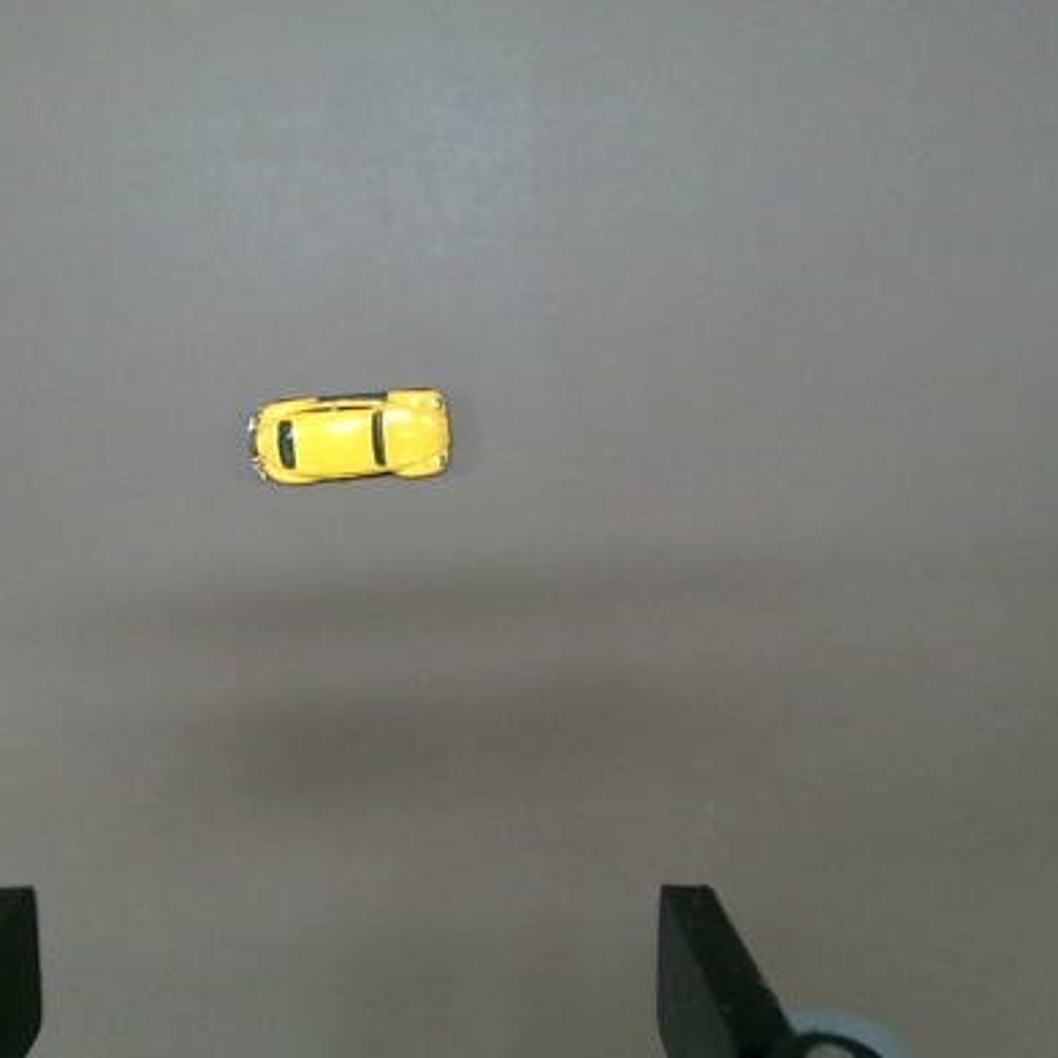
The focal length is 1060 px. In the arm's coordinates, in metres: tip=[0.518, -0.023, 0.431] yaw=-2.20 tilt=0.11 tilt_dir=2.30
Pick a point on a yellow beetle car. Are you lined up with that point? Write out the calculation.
Yellow beetle car: at (394, 432)
Going straight down, the gripper lands at: (416, 468)
Gap right in the picture: about -0.012 m
Gap up in the picture: about 0.021 m
Picture right, in the arm's axes = (cos(yaw), sin(yaw)) = (cos(-2.20), sin(-2.20)) = (-0.589, -0.808)
Picture up, in the arm's axes = (-sin(yaw), cos(yaw)) = (0.808, -0.589)
Move = gap right * picture right + gap up * picture up = -0.012 * (-0.589, -0.808) + 0.021 * (0.808, -0.589) = (0.024, -0.003) m
Target = tip + move = (0.518, -0.023) + (0.024, -0.003) = (0.542, -0.026) m
Length of the move = sqrt(0.024^2 + (-0.003)^2) = 0.024 m
Lined up (within 0.02 m)? 0.024 >= 0.02, so no
